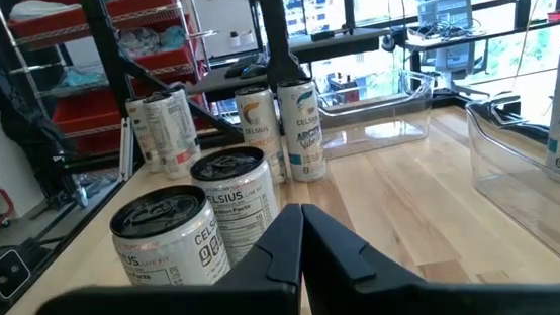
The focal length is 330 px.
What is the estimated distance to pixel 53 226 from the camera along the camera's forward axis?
208.0 centimetres

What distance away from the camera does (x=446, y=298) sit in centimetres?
3.5

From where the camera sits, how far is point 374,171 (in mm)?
510

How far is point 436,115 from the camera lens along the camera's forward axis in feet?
2.27

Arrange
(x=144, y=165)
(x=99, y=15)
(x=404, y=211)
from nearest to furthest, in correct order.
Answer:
(x=404, y=211)
(x=99, y=15)
(x=144, y=165)

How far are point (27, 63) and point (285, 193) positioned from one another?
2412mm

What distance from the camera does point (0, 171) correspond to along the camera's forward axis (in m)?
2.17

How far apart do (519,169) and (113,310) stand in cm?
52.3

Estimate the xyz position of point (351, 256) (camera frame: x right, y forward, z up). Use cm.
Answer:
(1.5, 6.9, -2.1)

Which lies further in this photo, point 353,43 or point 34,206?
point 34,206

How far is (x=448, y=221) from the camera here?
372 mm

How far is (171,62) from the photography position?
6.666 feet

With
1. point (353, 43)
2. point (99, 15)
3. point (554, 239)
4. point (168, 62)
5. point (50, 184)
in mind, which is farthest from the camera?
point (50, 184)

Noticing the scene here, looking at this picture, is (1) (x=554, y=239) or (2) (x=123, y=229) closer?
(2) (x=123, y=229)

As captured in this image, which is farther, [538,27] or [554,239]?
[538,27]

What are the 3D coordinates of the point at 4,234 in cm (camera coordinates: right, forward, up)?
(-181.6, 208.8, -51.0)

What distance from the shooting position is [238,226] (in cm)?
21.8

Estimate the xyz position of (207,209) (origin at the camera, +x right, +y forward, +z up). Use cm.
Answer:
(-4.1, 18.5, -3.0)

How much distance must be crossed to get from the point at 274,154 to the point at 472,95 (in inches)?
19.75

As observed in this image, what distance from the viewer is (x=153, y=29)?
82.11 inches

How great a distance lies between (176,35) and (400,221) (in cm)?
202.3

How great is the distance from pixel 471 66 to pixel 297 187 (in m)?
3.12

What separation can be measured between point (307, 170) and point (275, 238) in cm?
43.4
